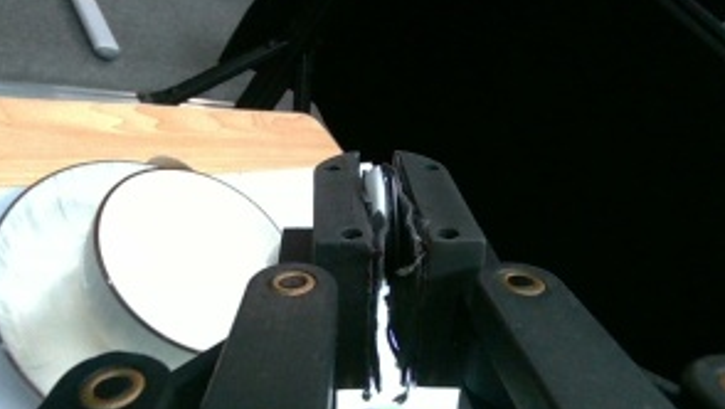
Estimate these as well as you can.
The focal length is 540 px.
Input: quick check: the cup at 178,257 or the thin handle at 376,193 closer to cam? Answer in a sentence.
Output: Between the cup at 178,257 and the thin handle at 376,193, the one closer to the camera is the thin handle.
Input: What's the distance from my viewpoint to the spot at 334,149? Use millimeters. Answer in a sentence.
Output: The spot at 334,149 appears at a camera distance of 623 millimeters.
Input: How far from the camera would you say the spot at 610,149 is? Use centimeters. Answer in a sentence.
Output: From the viewpoint of this photo, the spot at 610,149 is 106.6 centimeters away.
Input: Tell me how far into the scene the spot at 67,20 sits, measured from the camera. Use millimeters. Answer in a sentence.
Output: From where the picture was taken, the spot at 67,20 is about 1455 millimeters away.
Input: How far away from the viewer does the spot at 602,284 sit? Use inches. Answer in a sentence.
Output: The estimated depth of the spot at 602,284 from the camera is 42.6 inches.
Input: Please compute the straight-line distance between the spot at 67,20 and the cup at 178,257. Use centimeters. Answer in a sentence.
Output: The direct distance between the spot at 67,20 and the cup at 178,257 works out to 150.0 centimeters.
